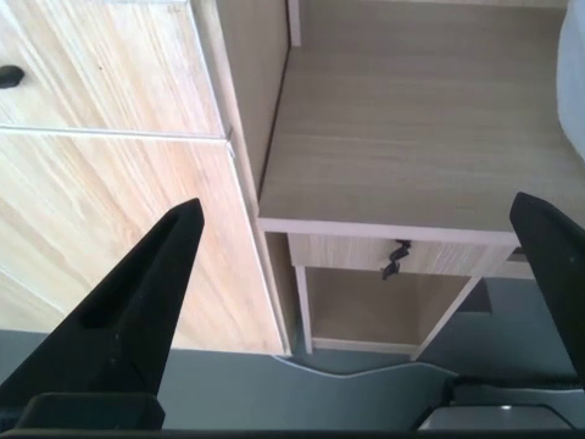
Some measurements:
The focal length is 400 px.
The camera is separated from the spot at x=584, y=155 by 46.0 cm.
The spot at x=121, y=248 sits 59.2 cm from the camera.
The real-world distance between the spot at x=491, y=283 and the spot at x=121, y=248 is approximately 102.5 cm.
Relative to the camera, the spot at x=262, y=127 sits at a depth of 49.4 cm.
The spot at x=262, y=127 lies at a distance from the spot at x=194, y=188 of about 11.2 cm.
